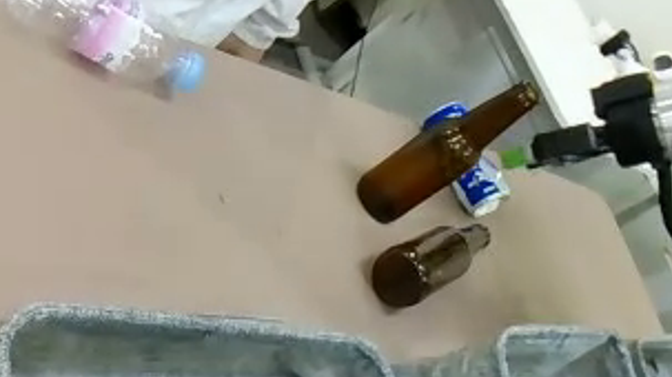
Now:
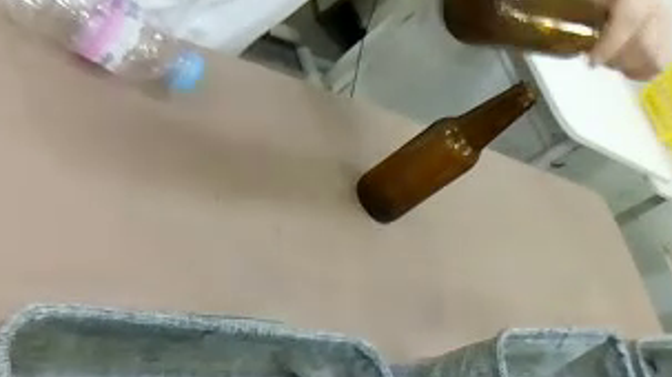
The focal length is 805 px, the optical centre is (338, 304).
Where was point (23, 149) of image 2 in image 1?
[23, 148]
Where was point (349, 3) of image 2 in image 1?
[349, 2]
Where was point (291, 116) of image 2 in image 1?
[292, 115]
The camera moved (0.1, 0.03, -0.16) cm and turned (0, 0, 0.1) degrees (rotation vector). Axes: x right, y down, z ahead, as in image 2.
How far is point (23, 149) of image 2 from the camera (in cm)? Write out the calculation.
Match in image 1: (23, 148)
Lens distortion: too large to triangulate
Depth by eye ≈ 49.6 cm
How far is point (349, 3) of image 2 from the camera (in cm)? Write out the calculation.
Match in image 1: (349, 2)
Lens distortion: too large to triangulate
Depth by eye ≈ 291.7 cm
